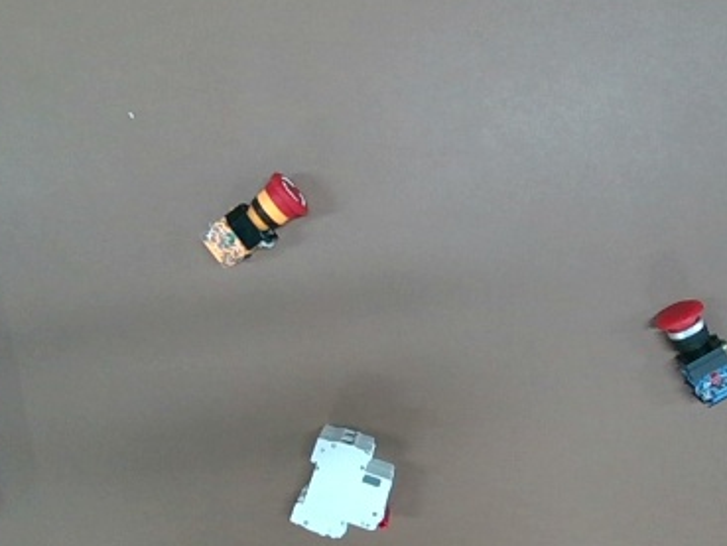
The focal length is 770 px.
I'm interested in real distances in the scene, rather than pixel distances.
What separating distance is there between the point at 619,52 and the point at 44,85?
1.441 feet

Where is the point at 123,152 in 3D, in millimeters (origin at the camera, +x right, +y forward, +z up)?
(-184, 615, 92)

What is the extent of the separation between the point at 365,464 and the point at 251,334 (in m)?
0.138

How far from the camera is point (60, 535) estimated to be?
0.659 metres

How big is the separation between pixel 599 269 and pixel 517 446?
15.8cm

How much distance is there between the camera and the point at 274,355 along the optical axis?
0.620 meters

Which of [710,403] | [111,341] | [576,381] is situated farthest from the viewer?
[111,341]

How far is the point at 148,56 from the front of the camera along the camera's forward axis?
604 millimetres

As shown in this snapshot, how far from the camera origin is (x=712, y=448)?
0.586m

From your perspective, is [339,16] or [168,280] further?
[168,280]

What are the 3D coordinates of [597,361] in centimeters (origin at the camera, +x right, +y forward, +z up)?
(18.7, 59.0, -7.1)

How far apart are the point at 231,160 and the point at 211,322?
12.8 cm

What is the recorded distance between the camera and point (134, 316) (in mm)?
629

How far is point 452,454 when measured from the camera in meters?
0.613

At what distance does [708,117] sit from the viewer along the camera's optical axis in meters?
0.558

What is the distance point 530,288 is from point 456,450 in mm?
145

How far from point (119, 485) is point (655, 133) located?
1.692ft

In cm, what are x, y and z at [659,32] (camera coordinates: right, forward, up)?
(22.2, 55.6, 18.1)

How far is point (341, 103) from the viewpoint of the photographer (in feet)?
1.937

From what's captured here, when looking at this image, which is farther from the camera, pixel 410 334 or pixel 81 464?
pixel 81 464

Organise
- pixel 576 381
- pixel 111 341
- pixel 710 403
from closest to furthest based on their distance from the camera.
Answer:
pixel 710 403 → pixel 576 381 → pixel 111 341

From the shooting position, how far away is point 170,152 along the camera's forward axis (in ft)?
2.003

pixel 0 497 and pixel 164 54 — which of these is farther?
pixel 0 497
